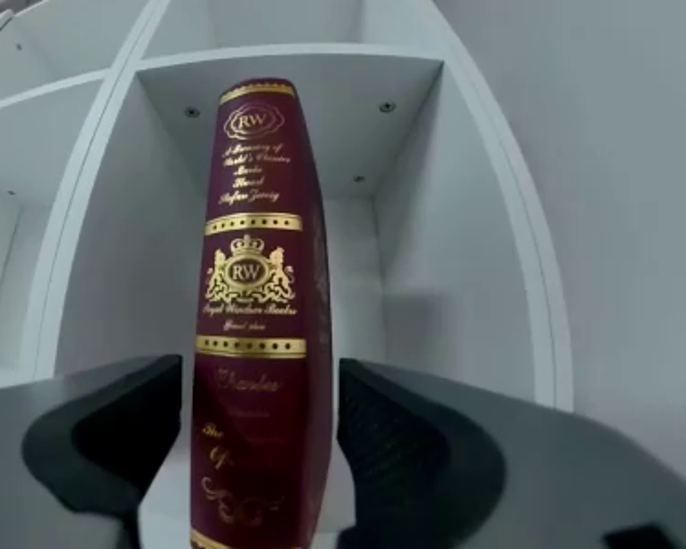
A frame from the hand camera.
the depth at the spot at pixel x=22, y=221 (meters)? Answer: Looks like 0.294 m.
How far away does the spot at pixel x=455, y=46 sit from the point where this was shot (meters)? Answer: It's about 0.200 m away.
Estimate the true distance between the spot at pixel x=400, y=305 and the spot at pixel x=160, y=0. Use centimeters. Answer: Best guess: 44.9 cm.
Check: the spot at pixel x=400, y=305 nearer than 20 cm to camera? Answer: no
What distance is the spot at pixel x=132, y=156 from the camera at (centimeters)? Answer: Close to 16.1 cm.
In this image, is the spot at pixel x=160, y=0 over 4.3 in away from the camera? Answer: yes
